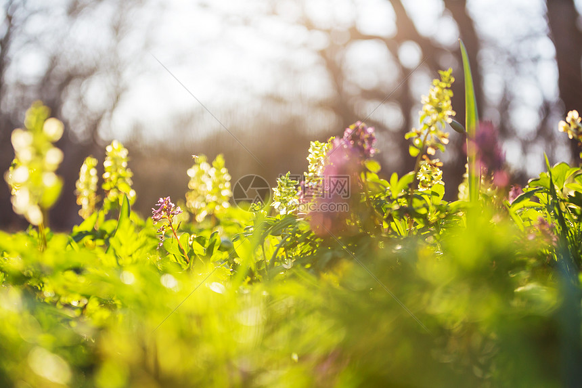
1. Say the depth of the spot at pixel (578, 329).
14.3 centimeters.
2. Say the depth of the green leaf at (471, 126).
26.5 centimeters.
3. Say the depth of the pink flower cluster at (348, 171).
28.0 centimeters.
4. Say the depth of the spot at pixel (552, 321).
15.5 centimeters.
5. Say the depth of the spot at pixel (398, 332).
15.2 centimeters.
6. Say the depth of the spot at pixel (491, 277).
15.9 centimeters.
